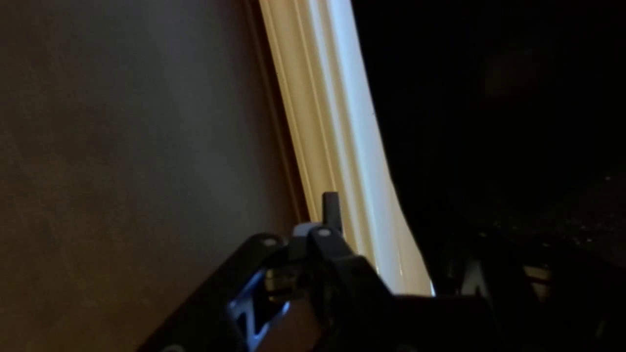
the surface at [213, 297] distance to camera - 9.2 cm
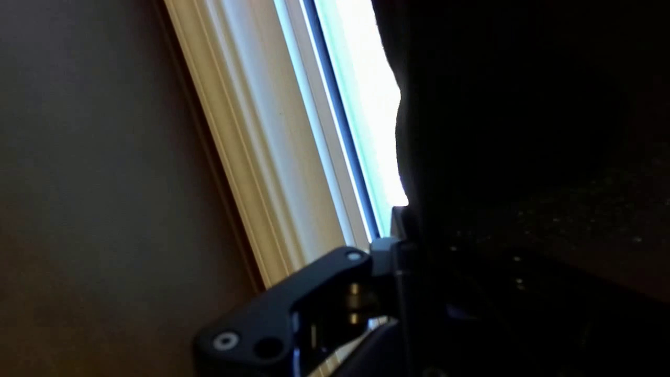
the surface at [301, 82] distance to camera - 37.2 cm
